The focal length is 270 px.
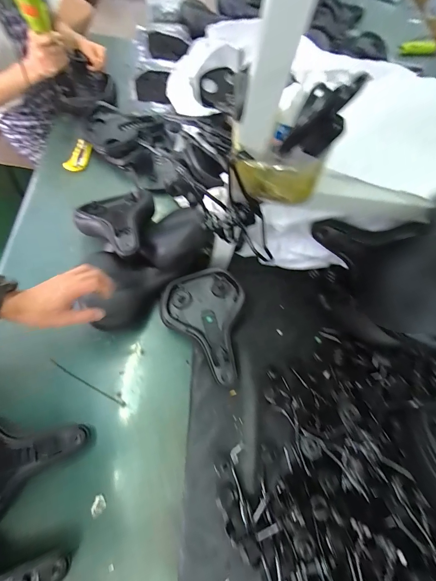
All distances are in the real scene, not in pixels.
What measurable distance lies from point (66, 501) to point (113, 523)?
0.091m

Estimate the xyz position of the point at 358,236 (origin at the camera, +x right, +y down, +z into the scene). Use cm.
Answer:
(27.4, -10.5, 53.4)

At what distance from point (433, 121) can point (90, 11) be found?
4.222 ft

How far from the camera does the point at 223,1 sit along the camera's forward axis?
3.655ft

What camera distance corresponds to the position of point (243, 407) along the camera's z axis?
571mm

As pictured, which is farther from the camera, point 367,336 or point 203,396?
point 203,396

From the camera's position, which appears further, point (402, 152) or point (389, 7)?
point (389, 7)

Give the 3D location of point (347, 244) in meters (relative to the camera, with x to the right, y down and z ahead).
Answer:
(0.255, -0.091, 0.541)

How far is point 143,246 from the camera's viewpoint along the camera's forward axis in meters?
0.622

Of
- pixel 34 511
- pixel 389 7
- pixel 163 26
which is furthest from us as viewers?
pixel 389 7

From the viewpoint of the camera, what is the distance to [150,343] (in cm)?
61.4

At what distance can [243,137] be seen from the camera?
1.202 ft

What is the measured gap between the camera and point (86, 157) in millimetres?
791

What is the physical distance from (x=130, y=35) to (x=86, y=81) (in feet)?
1.385

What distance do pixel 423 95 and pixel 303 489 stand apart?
0.699 m

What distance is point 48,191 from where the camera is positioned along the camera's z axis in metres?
0.763

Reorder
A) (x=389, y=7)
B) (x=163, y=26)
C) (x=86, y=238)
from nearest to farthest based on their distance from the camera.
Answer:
(x=86, y=238) → (x=163, y=26) → (x=389, y=7)

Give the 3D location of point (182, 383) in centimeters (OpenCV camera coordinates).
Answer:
(-7.7, 20.4, 60.0)

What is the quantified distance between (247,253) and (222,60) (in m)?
0.622

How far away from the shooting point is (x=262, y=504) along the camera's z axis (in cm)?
47.6

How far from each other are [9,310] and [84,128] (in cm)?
65.5

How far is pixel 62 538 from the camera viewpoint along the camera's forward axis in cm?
45.4

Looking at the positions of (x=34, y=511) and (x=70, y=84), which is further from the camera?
(x=70, y=84)
